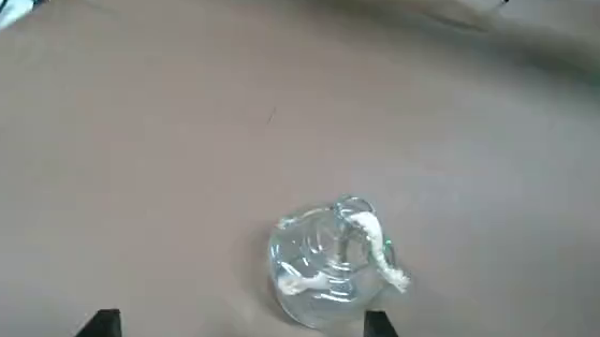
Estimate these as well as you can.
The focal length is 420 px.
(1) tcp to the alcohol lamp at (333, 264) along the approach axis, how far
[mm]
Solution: Close to 89 millimeters.
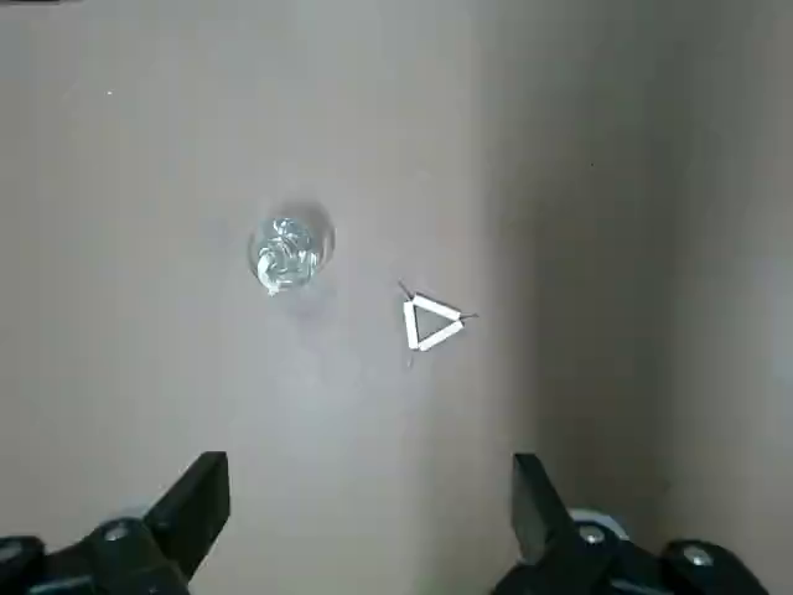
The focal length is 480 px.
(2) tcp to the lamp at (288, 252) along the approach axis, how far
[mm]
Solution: Close to 364 millimeters.
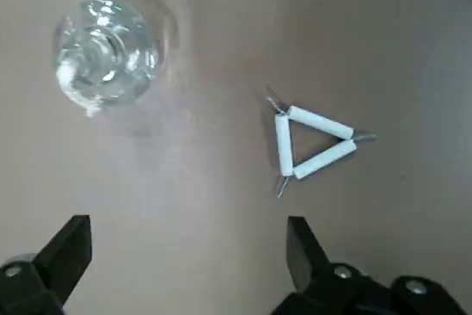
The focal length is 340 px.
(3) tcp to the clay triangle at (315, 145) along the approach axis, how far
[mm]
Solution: Close to 139 millimeters.
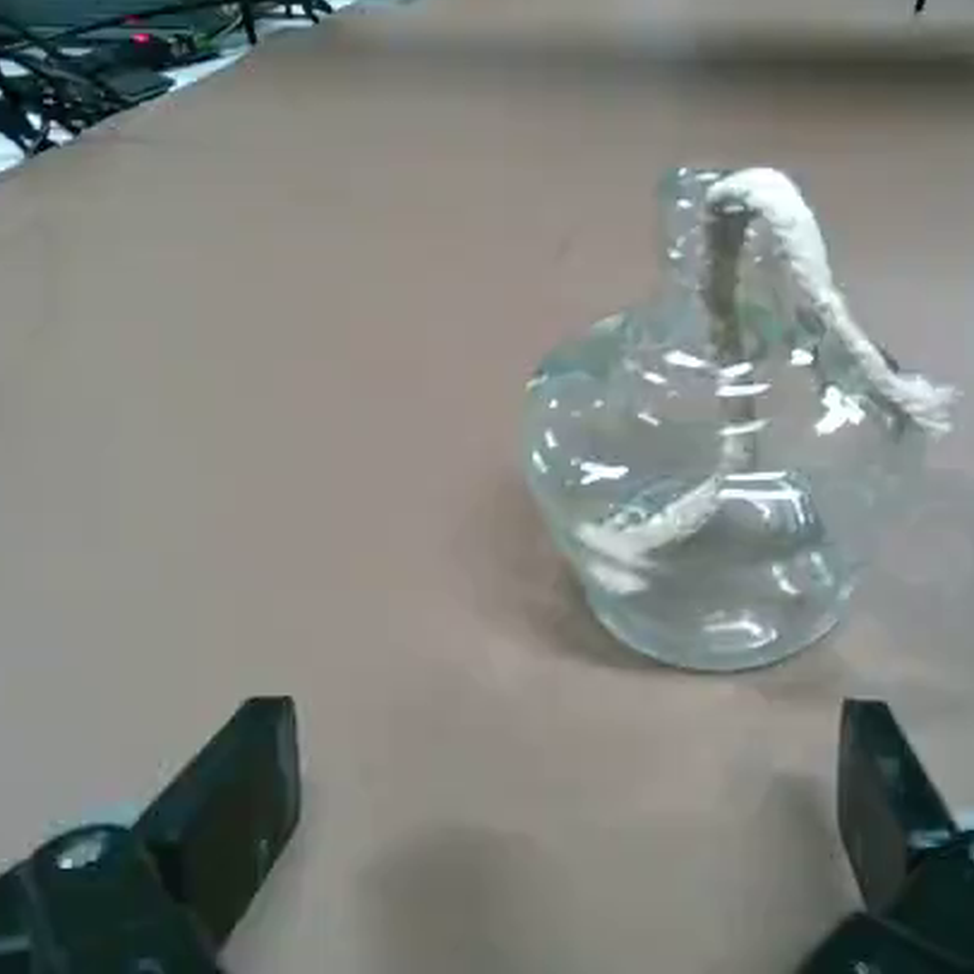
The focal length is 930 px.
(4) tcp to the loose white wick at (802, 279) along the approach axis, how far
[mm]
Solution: Close to 5 millimeters.
